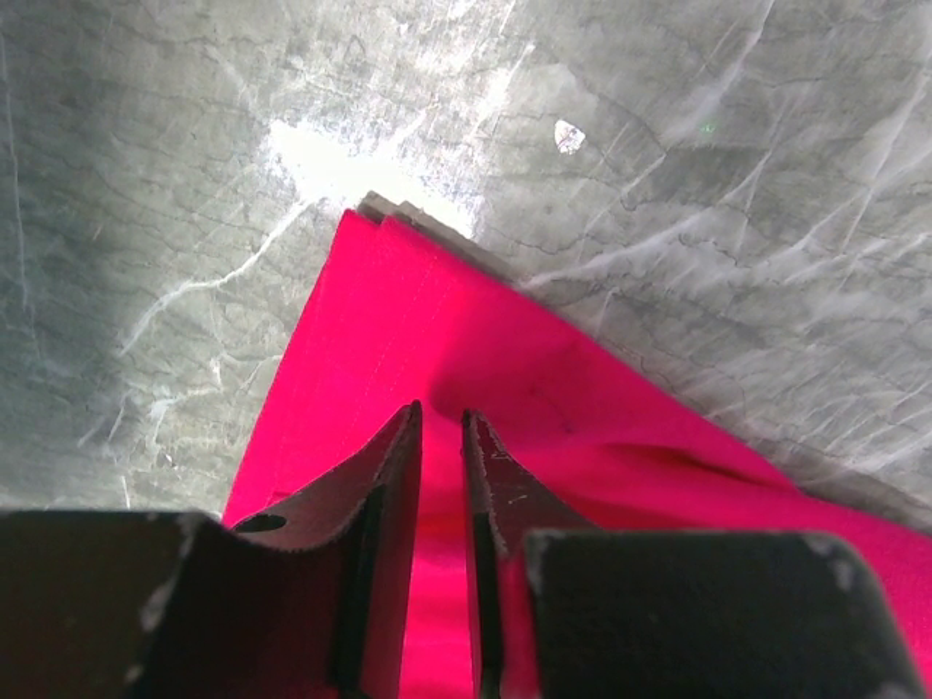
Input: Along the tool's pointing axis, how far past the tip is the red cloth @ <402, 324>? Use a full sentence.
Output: Along the tool axis, the red cloth @ <402, 324> sits beyond the tool tip by 2.4 centimeters.
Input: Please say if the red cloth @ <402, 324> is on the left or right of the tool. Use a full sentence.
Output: The red cloth @ <402, 324> lies to the gripper's left.
